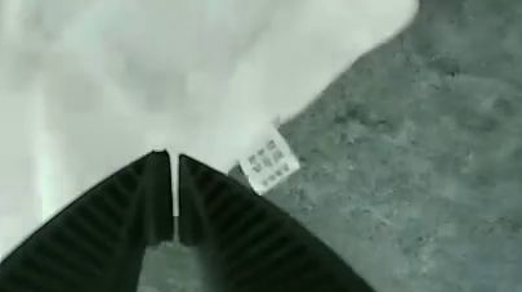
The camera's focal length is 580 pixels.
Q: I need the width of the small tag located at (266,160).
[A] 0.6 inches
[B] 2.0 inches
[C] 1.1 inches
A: A
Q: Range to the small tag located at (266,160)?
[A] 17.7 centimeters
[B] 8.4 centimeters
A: A
